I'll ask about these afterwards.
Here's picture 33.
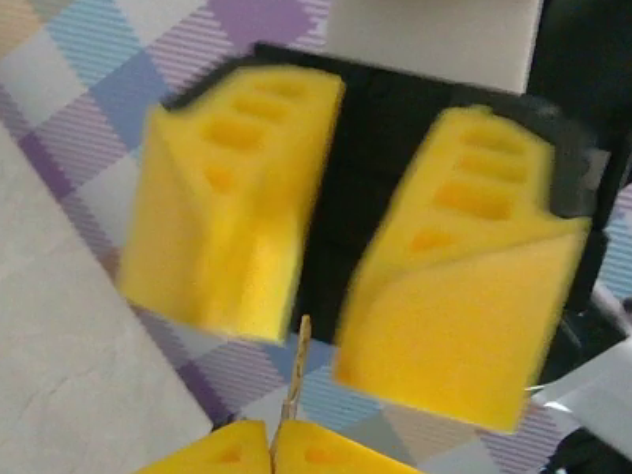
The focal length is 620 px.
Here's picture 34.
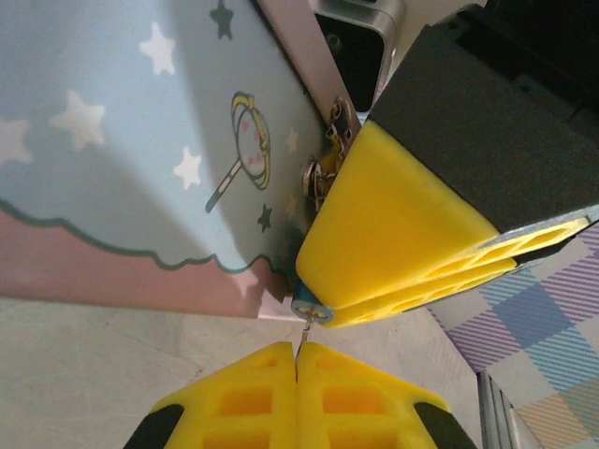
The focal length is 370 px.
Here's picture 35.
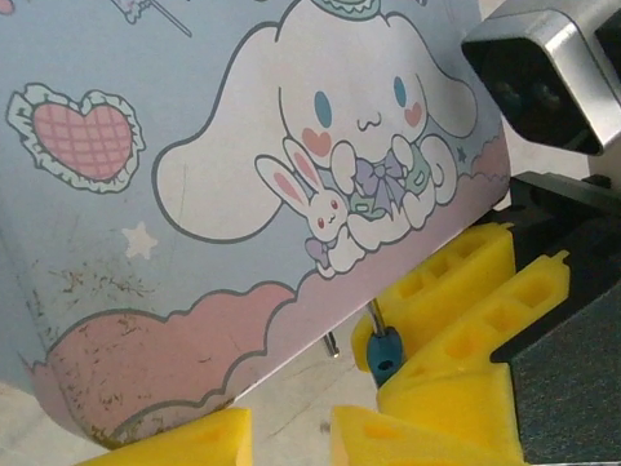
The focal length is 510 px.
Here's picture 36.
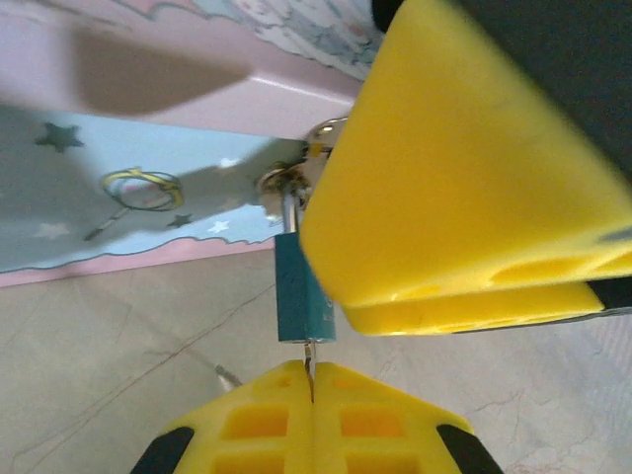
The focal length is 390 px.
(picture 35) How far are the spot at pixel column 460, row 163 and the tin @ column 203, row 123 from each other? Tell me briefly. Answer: Around 9.3 cm.
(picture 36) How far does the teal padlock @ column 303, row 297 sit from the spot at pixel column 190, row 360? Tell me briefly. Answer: 4.4 cm or so.
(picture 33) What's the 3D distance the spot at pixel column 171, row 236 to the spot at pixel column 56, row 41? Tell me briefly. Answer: roughly 71.4 cm
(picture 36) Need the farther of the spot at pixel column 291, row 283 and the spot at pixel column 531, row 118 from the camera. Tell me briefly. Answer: The spot at pixel column 291, row 283 is the farther one.
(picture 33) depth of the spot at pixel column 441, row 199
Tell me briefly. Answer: That's 9.3 cm.
